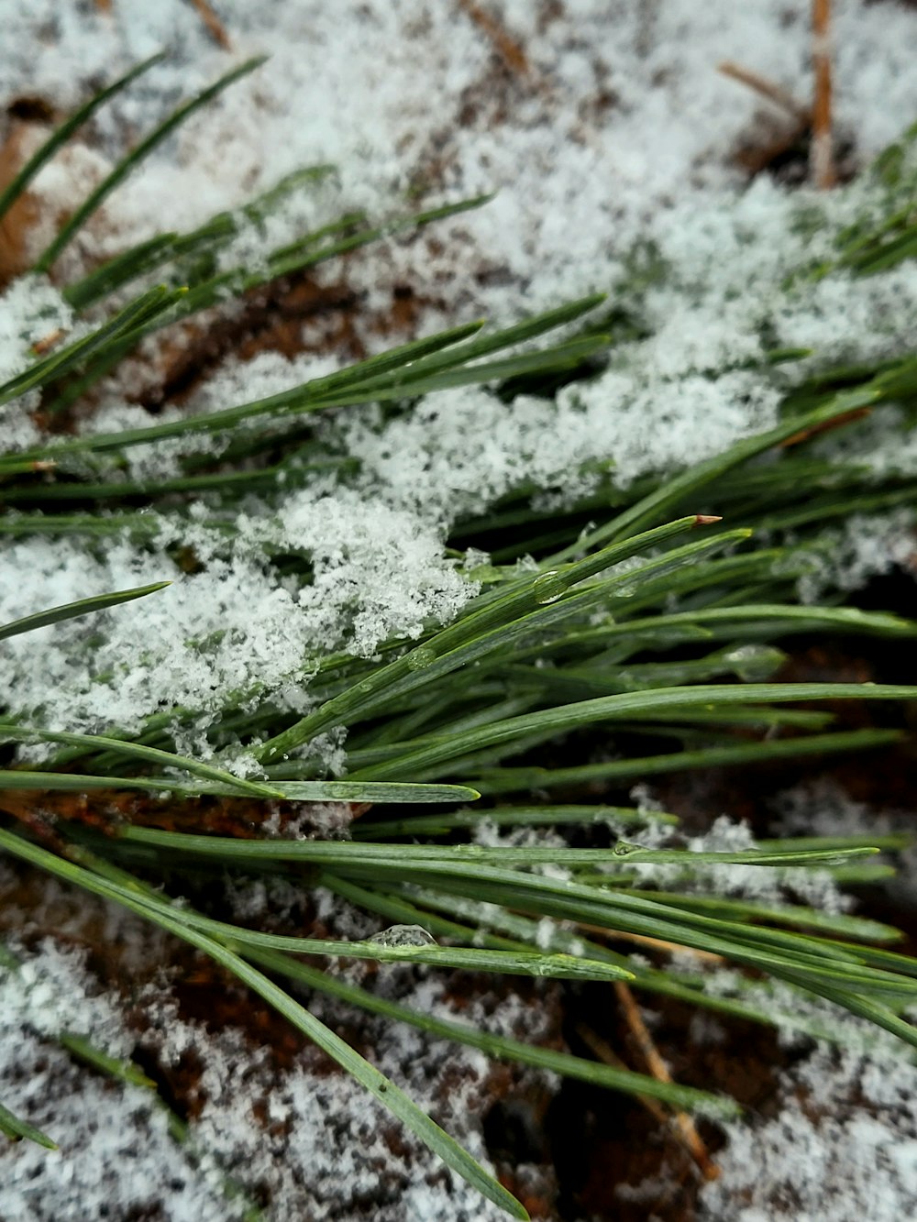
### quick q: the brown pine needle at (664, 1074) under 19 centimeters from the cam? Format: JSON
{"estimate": true}

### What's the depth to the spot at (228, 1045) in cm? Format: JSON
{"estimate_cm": 11.0}

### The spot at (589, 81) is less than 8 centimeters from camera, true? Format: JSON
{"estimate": false}

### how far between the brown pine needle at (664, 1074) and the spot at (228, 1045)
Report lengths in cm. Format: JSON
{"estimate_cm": 3.7}

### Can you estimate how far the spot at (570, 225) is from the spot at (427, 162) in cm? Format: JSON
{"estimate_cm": 1.6}

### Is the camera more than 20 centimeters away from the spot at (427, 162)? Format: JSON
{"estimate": false}

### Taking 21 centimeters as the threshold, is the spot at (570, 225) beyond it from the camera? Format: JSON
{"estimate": false}

